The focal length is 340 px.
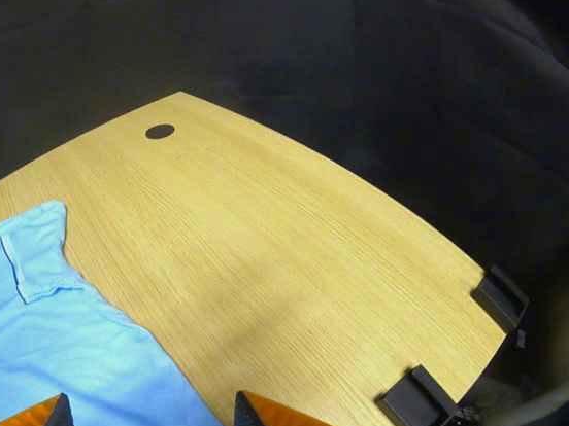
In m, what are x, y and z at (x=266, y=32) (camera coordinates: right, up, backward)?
(0.011, 0.457, -0.649)

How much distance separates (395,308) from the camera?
0.304 meters

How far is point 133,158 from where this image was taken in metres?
0.480

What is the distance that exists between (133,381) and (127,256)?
0.163m

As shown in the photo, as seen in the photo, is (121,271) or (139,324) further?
(121,271)

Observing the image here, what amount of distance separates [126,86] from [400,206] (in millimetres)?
528

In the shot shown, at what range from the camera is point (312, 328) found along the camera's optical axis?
288 millimetres

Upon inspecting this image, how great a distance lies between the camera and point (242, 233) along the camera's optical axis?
1.204ft

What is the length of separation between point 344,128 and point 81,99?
59.4 centimetres

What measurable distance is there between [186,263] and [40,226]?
22.5 centimetres

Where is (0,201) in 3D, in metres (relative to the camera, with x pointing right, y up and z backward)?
(-0.474, 0.043, -0.411)

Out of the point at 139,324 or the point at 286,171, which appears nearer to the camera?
the point at 139,324

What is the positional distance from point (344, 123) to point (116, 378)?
0.762 metres

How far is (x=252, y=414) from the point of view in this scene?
0.109m

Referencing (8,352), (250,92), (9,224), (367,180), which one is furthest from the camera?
(367,180)

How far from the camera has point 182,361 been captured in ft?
0.833

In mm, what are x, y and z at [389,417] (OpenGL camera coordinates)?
(113, -181, -226)

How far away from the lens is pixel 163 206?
1.307ft

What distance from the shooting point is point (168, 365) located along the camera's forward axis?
249 millimetres

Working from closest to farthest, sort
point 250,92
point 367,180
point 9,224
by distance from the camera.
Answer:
point 9,224 → point 250,92 → point 367,180

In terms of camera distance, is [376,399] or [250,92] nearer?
[376,399]

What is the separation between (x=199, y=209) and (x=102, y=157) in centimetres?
23.8

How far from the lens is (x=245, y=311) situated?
0.975 feet
